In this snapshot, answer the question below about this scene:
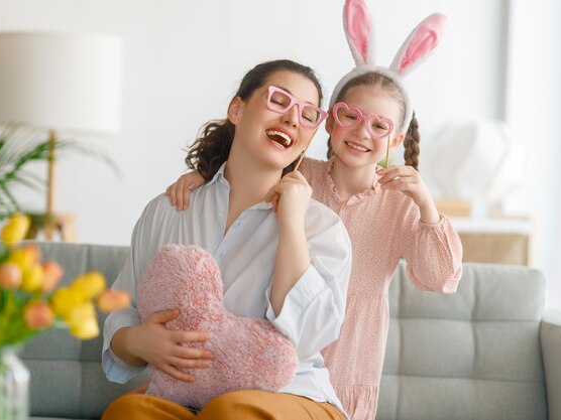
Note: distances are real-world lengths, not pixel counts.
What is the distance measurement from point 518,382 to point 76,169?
246 centimetres

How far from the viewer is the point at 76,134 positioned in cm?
409

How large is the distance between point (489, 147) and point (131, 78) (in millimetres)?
1586

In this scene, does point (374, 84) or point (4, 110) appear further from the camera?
point (4, 110)

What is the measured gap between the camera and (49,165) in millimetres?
3766

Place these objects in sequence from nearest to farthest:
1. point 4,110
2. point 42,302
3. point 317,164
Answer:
point 42,302
point 317,164
point 4,110

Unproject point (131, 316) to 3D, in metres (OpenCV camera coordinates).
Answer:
(-0.28, 0.20, 1.79)

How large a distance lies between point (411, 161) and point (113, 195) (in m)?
2.31

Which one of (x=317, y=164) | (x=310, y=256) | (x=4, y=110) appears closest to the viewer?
(x=310, y=256)

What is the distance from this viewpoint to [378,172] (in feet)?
6.38

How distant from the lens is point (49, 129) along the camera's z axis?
374 cm

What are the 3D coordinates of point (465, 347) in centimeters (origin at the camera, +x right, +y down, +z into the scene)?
(45, 34, 229)

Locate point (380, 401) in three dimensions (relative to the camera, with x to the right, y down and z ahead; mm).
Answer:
(239, 456, 2237)

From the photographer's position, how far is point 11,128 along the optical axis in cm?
390

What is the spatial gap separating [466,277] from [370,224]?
44 cm

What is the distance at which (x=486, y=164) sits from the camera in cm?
384

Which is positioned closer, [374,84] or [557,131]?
[374,84]

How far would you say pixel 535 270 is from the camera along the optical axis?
2.34 metres

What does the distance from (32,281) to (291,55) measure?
330cm

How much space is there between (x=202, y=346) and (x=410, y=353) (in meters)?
0.78

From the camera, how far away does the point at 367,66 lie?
200cm

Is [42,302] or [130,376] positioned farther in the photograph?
[130,376]

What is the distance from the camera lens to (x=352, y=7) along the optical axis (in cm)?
200
